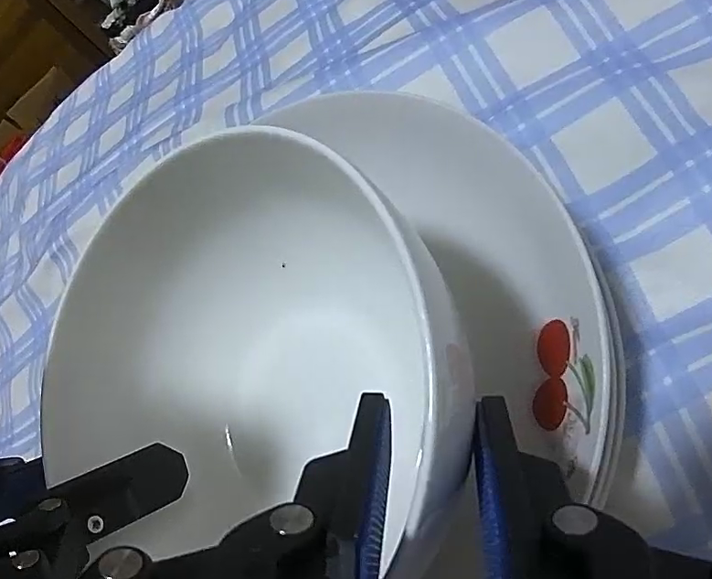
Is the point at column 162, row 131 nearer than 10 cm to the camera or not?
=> no
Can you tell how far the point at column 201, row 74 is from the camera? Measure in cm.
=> 34.5 cm
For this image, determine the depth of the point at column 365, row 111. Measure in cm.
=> 17.4 cm
